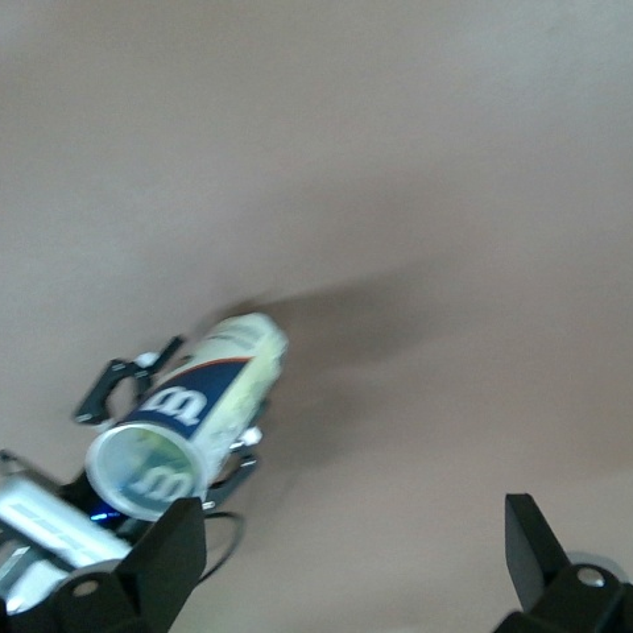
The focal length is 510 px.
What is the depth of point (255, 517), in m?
0.604
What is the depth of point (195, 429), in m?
0.338
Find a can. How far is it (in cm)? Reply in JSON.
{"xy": [165, 454], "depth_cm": 36.0}
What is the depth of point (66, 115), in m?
0.454
